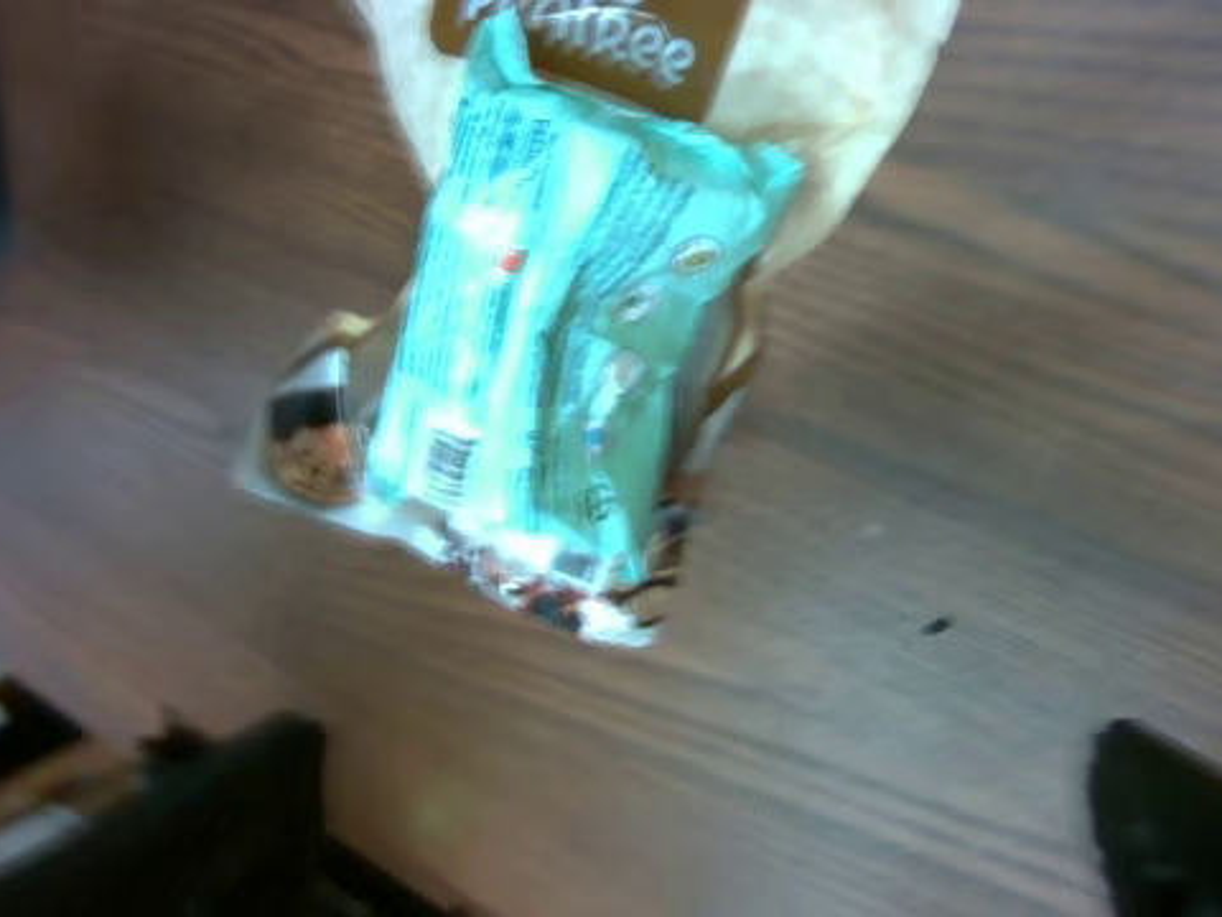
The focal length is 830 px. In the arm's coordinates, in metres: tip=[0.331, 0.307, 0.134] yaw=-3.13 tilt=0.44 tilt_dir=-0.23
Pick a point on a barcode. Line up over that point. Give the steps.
Barcode: at (446, 447)
Where the gripper would land: (950, 435)
Gap right in the picture ≈ -0.107 m
Gap up in the picture ≈ 0.001 m
Picture right, in the arm's axes = (cos(yaw), sin(yaw)) = (cos(-3.13), sin(-3.13)) = (-1.000, -0.012)
Picture up, in the arm's axes = (-sin(yaw), cos(yaw)) = (0.012, -1.000)
Move = gap right · picture right + gap up · picture up = -0.107 · (-1.000, -0.012) + 0.001 · (0.012, -1.000) = (0.107, 0.000) m
Goal = tip + move = (0.331, 0.307) + (0.107, 0.000) = (0.438, 0.307) m
Distance to move = √(0.107² + 0.000²) = 0.107 m
Lined up before moving (within 0.02 m)? 0.107 ≥ 0.02, so no
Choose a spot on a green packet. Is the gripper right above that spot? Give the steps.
Green packet: at (599, 225)
Where the gripper would land: (950, 435)
Gap right in the picture ≈ -0.065 m
Gap up in the picture ≈ 0.054 m
Picture right, in the arm's axes = (cos(yaw), sin(yaw)) = (cos(-3.13), sin(-3.13)) = (-1.000, -0.012)
Picture up, in the arm's axes = (-sin(yaw), cos(yaw)) = (0.012, -1.000)
Move = gap right · picture right + gap up · picture up = -0.065 · (-1.000, -0.012) + 0.054 · (0.012, -1.000) = (0.066, -0.053) m
Goal = tip + move = (0.331, 0.307) + (0.066, -0.053) = (0.397, 0.254) m
Distance to move = √(0.066² + (-0.053)²) = 0.085 m
Lined up (within 0.02 m)? 0.085 ≥ 0.02, so no
